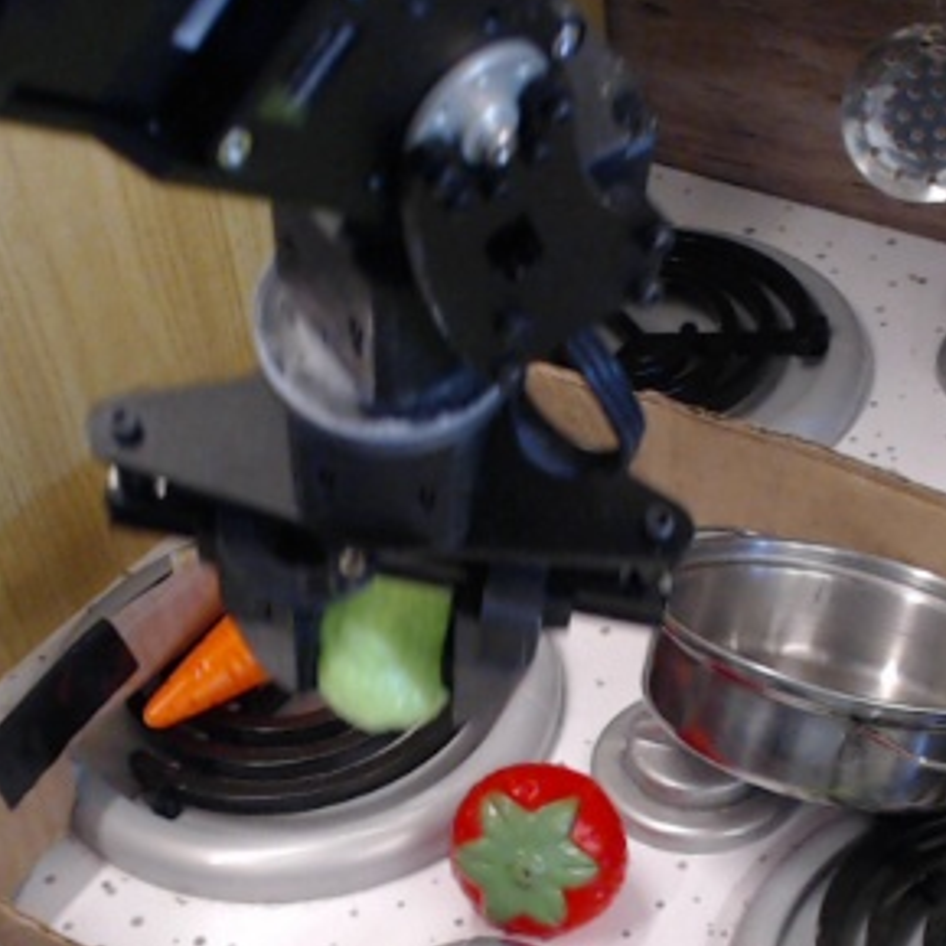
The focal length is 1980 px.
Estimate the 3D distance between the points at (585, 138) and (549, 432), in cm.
10.2
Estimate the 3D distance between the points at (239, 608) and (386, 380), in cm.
9.0
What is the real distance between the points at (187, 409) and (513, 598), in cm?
6.3
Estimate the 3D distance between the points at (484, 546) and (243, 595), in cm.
4.9
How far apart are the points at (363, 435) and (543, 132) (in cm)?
6.5
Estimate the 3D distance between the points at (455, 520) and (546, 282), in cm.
6.5
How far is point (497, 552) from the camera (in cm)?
32.9
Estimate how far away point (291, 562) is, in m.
0.35
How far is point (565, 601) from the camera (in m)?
0.35
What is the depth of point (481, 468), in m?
0.33
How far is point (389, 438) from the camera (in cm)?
28.2
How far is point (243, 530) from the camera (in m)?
0.34
